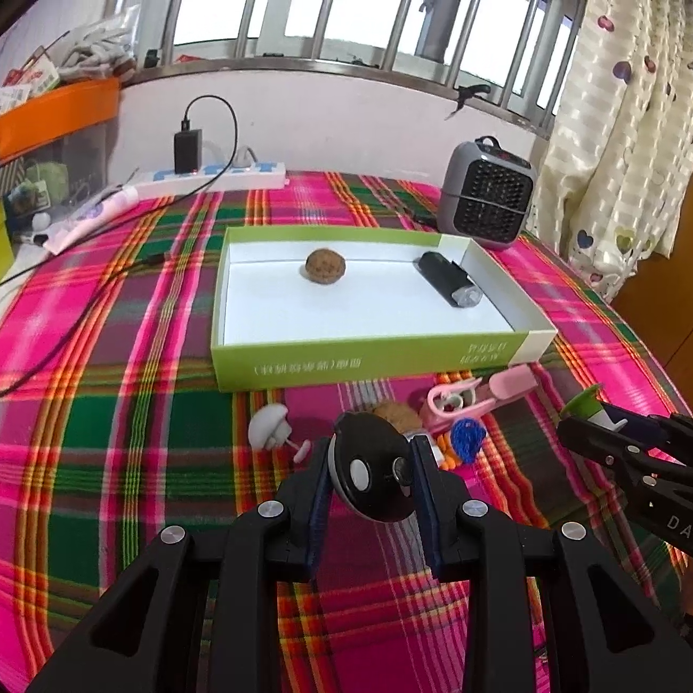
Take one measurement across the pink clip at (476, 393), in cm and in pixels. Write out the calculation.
Real size ≈ 2.3 cm
Endpoints: (471, 379), (484, 414)
Size in pixels = √((484 - 471)² + (414 - 379)²) = 37 px
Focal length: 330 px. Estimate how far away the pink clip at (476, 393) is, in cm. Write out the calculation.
Distance from the camera = focal length × real size / size in pixels = 330 × 2.3 / 37 = 20.5 cm
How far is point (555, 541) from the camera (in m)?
0.061
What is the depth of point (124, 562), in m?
0.096
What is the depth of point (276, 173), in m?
0.399
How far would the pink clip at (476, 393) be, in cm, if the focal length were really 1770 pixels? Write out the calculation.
Distance from the camera = focal length × real size / size in pixels = 1770 × 2.3 / 37 = 110.0 cm
